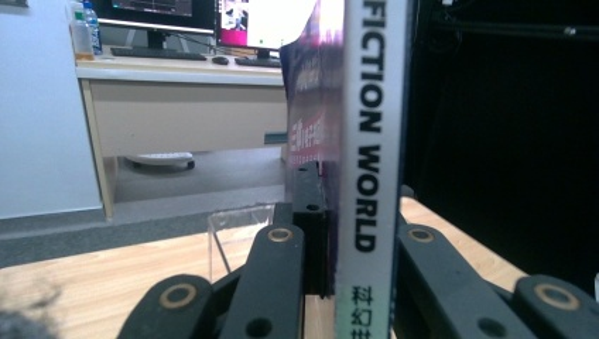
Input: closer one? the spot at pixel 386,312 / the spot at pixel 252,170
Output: spot at pixel 386,312
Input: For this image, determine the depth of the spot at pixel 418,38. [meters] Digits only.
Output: 1.46
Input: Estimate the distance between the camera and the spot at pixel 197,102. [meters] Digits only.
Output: 1.46
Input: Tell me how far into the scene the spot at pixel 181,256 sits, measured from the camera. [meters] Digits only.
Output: 0.49
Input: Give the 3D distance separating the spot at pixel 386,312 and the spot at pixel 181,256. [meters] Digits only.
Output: 0.49
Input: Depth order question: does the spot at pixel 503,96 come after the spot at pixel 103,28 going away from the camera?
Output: No.
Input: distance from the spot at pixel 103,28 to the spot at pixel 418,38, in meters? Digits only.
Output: 1.61
